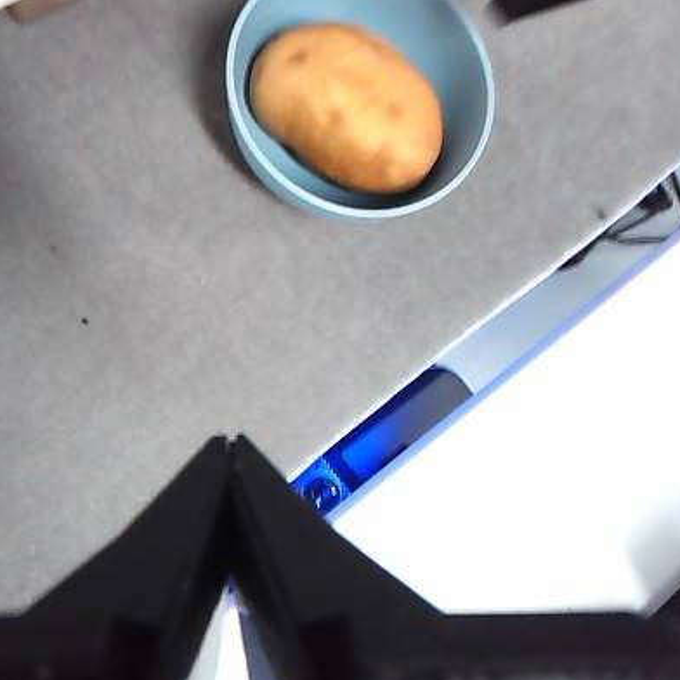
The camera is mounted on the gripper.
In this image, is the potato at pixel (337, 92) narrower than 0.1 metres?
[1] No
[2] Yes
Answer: [2] Yes
